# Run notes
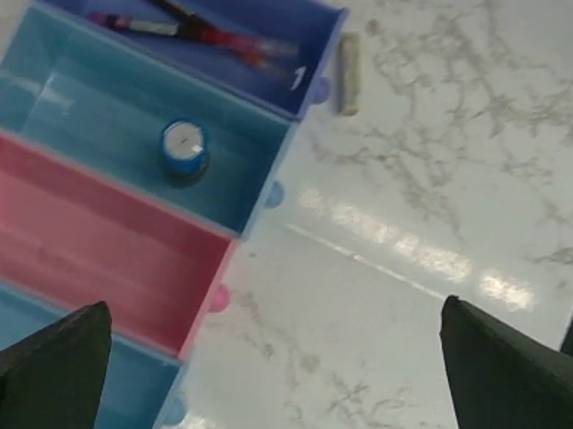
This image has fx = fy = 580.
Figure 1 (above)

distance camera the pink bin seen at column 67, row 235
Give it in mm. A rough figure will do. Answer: around 381 mm
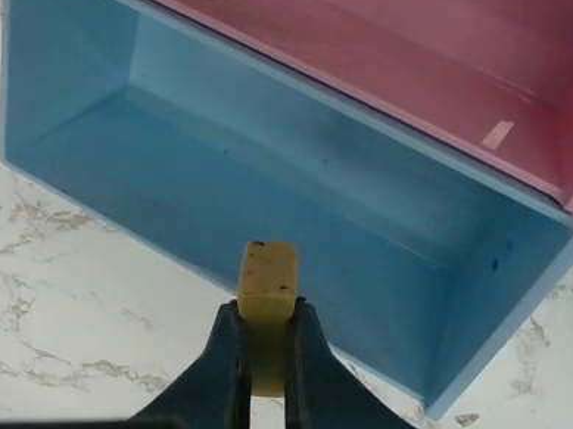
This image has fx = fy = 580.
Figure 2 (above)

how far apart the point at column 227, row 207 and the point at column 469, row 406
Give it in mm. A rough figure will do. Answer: around 140 mm
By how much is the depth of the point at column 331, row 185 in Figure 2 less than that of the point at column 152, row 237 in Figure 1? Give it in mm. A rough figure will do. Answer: 157 mm
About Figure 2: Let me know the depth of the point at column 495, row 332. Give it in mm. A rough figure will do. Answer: around 147 mm
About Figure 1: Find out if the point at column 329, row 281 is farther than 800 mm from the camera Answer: no
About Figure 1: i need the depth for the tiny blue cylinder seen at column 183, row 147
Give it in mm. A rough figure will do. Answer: around 333 mm
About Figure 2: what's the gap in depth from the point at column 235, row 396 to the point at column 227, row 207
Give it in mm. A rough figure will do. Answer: around 122 mm
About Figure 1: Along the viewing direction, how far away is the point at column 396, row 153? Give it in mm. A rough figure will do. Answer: around 422 mm
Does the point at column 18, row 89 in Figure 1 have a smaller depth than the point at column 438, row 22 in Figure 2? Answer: no
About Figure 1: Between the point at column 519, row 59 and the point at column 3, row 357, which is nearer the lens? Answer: the point at column 3, row 357
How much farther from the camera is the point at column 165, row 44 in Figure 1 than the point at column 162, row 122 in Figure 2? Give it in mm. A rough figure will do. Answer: 155 mm
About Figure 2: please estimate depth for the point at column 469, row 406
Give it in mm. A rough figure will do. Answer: around 252 mm
